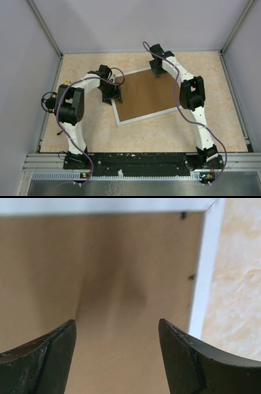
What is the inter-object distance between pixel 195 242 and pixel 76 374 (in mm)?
196

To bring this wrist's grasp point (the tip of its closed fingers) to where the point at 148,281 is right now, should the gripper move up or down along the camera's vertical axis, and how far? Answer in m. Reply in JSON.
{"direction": "up", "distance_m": 0.036}

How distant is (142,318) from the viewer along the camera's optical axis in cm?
20.0

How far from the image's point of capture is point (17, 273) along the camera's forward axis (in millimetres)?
142

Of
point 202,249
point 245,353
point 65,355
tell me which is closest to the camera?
point 65,355

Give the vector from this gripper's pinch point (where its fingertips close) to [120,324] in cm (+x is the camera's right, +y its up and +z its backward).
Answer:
(0.0, -1.0, -4.6)

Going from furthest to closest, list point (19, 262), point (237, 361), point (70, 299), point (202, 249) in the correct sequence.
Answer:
point (202, 249) → point (70, 299) → point (19, 262) → point (237, 361)

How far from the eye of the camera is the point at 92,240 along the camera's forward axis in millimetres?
148

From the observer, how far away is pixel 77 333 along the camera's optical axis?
0.594 ft

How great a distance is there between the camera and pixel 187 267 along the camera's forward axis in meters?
0.193

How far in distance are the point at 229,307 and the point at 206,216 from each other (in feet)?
0.413

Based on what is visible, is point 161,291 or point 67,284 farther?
point 161,291

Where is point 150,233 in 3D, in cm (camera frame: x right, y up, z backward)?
(1.8, 5.8, -16.4)

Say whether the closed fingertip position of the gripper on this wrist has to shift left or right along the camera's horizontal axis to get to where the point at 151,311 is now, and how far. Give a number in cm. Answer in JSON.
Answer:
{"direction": "right", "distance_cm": 3.6}

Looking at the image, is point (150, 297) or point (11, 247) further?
point (150, 297)

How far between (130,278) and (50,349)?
0.347 feet

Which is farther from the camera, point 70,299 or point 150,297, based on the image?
point 150,297

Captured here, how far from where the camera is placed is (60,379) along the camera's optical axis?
107mm

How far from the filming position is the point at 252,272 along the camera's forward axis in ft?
0.759

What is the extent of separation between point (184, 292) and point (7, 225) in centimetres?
18.0

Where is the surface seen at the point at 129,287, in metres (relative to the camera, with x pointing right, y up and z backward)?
(-0.001, 0.008, -0.179)

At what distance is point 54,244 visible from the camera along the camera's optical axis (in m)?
0.139

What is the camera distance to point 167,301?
0.665 ft

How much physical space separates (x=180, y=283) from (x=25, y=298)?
157 mm

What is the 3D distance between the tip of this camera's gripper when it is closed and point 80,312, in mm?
45

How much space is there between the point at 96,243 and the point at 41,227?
4.4cm

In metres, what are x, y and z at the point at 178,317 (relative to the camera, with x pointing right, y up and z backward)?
(0.059, -0.026, -0.219)
